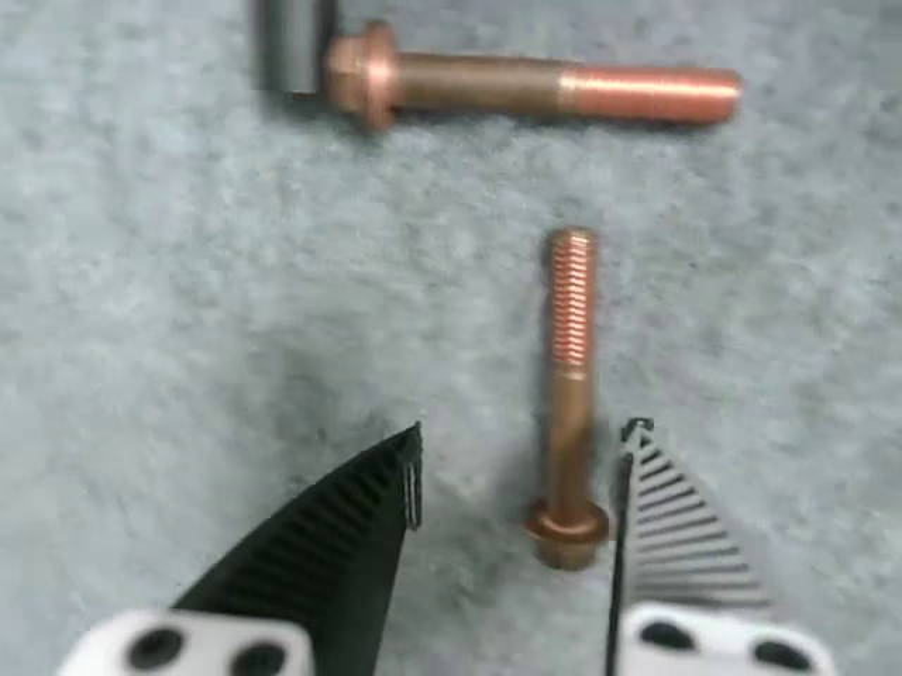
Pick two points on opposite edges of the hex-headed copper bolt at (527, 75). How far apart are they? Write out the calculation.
Physical size ≈ 7.3 cm
Edge pixels: (327, 75), (737, 75)
Size in pixels = 737 - 327 = 410 px
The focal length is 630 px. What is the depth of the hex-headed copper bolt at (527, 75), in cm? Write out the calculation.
Depth = focal length * physical size / size in pixels = 630 * 7.3 / 410 = 11.2 cm
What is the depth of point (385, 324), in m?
0.15
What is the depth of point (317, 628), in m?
0.08
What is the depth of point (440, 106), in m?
0.12
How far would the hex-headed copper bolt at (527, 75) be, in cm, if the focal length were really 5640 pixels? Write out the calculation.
Depth = focal length * physical size / size in pixels = 5640 * 7.3 / 410 = 100.4 cm
